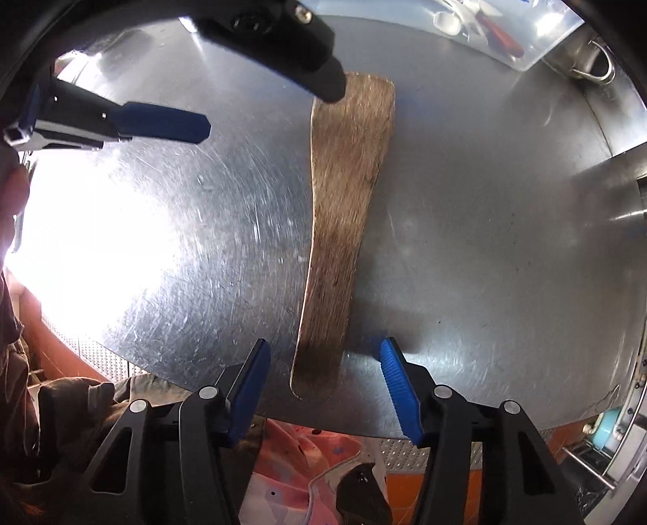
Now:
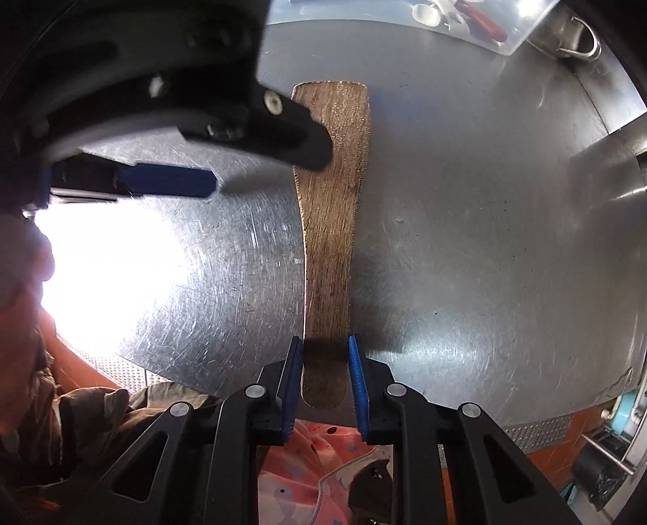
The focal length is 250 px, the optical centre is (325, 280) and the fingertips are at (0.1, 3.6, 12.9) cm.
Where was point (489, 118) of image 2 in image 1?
[500, 130]
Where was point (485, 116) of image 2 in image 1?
[496, 128]
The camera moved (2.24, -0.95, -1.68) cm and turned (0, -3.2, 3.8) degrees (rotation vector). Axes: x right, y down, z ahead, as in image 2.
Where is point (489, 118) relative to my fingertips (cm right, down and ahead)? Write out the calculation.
In image 1: (500, 130)
Lens distortion: too large to triangulate
Depth by eye ≈ 14.5 cm
Right of the camera ≈ 14.0 cm
Down from the camera ≈ -13.8 cm
Offset = (right, down, depth) − fingertips = (14.0, -13.8, 14.5) − (0.1, 3.6, 12.9) = (13.9, -17.4, 1.6) cm
Would the fingertips close on that exact spot? no
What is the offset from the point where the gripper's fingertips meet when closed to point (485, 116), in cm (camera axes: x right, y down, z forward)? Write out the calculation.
In image 1: (496, 128)
Lens distortion: too large to triangulate
Depth by eye ≈ 14.5 cm
Right of the camera ≈ 13.6 cm
Down from the camera ≈ -13.9 cm
Offset = (right, down, depth) − fingertips = (13.6, -13.9, 14.5) − (0.1, 3.6, 12.9) = (13.5, -17.5, 1.6) cm
Would the fingertips close on that exact spot? no
